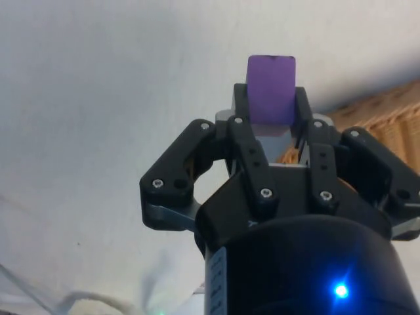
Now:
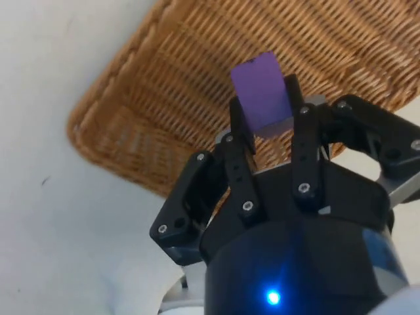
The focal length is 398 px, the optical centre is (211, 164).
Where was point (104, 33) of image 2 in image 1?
[317, 88]
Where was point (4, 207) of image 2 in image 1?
[132, 176]
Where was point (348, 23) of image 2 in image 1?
out of view
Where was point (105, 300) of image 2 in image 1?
[148, 274]
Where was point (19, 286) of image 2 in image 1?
[81, 242]
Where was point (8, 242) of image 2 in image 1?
[108, 204]
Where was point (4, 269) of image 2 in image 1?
[82, 224]
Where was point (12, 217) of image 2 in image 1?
[131, 186]
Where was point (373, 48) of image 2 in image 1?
out of view
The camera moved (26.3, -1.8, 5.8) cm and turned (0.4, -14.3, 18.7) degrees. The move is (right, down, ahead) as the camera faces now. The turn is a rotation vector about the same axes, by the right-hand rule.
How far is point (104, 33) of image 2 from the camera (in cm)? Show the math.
Match in image 1: (317, 88)
Lens distortion: small
Without the rotation = (317, 88) rotated by (-0.4, 14.3, -18.7) degrees = (397, 34)
Parallax in x = 397 − 104 = 293 px
Pixels from centre = 397 − 211 = 186 px
Depth = (focal length × move right − pixels from centre × move ahead) ÷ parallax = (398 × 26.3 − 186 × 5.8) ÷ 293 = (10467.4 − 1078.8) ÷ 293 = 9388.6 ÷ 293 = 32.0 cm
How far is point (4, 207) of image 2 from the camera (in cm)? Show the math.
Match in image 1: (132, 176)
Lens distortion: small
Without the rotation = (132, 176) rotated by (-0.4, 14.3, -18.7) degrees = (239, 187)
Parallax in x = 239 − 4 = 235 px
Pixels from centre = 239 − 211 = 28 px
Depth = (focal length × move right − pixels from centre × move ahead) ÷ parallax = (398 × 26.3 − 28 × 5.8) ÷ 235 = (10467.4 − 162.4) ÷ 235 = 10305 ÷ 235 = 43.9 cm
